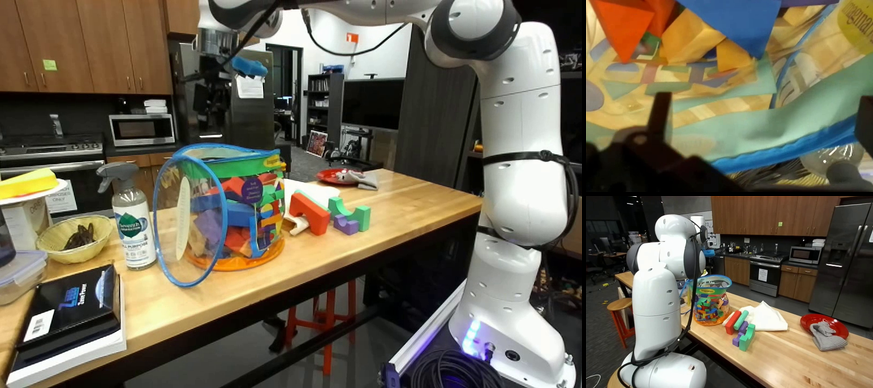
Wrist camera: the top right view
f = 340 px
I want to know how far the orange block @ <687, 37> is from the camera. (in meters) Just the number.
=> 0.353
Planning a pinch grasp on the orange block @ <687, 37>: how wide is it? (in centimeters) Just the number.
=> 4.9
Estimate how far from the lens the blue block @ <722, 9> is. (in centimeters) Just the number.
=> 31.1
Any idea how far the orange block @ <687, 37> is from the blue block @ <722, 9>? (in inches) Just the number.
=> 2.3
